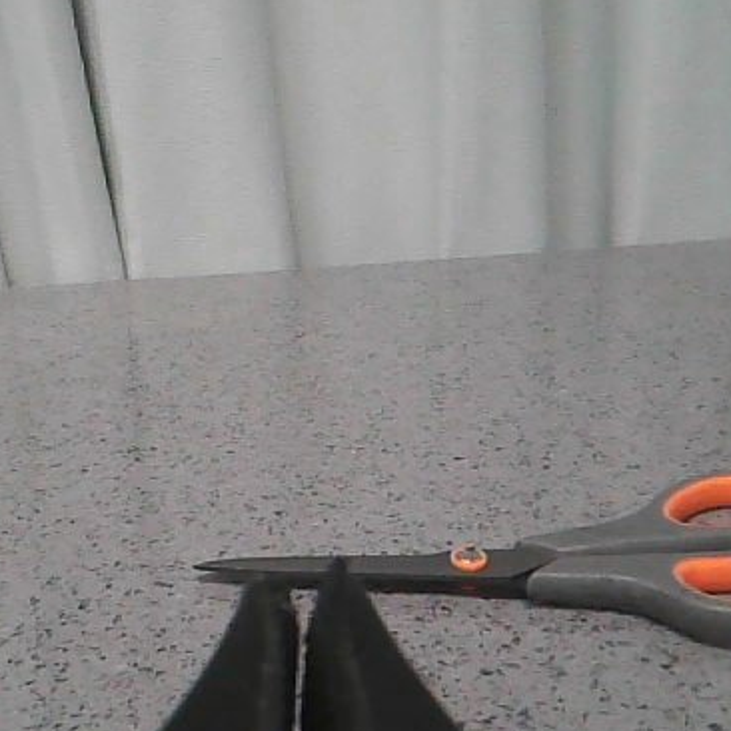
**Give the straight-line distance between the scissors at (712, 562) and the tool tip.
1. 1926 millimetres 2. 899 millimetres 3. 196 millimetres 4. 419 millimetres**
3

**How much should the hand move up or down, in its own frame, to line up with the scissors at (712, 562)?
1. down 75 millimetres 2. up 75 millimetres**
1

